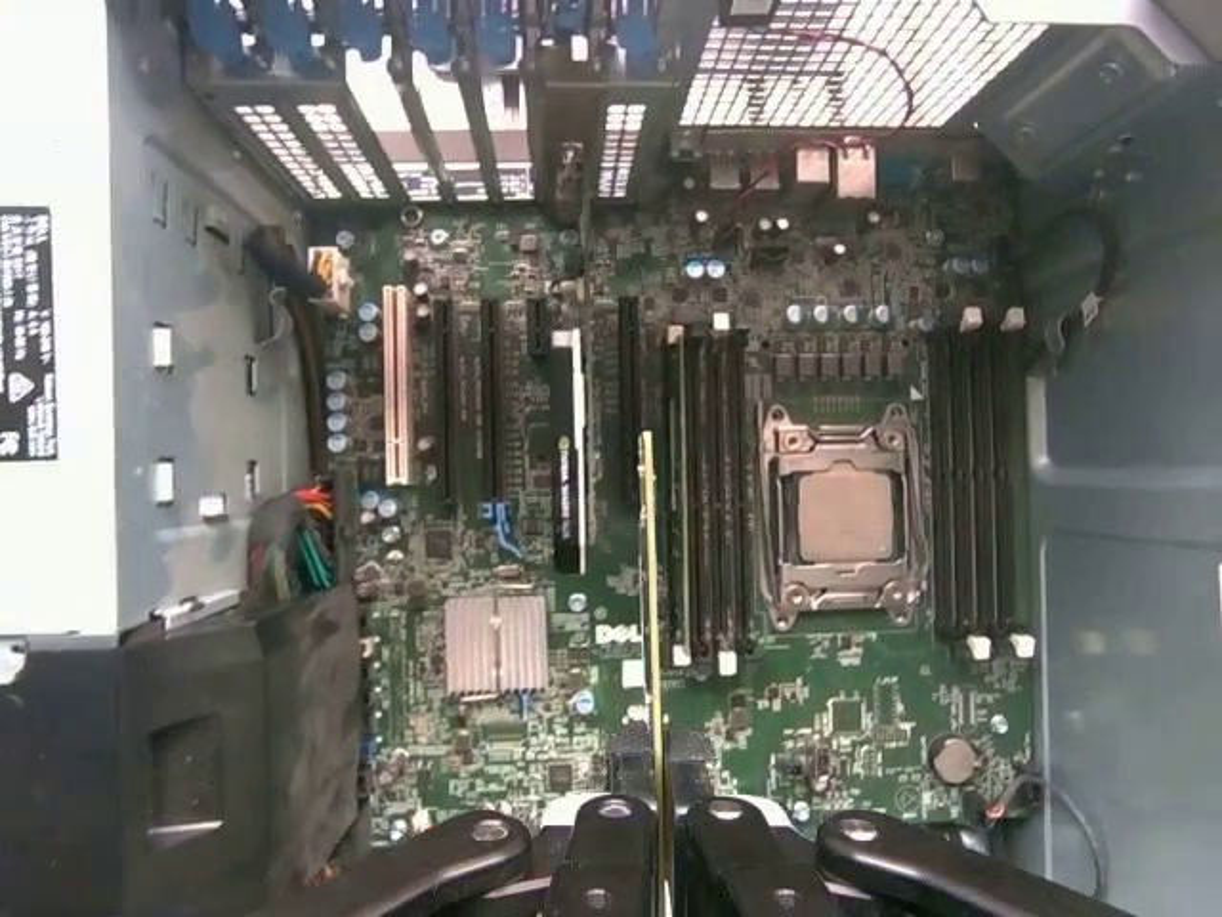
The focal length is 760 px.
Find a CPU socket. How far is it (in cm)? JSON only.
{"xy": [842, 549], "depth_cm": 34.1}
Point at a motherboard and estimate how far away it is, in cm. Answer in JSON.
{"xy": [812, 358], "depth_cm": 34.2}
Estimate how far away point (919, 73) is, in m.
0.270
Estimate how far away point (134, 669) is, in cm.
19.0
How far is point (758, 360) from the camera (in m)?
0.347
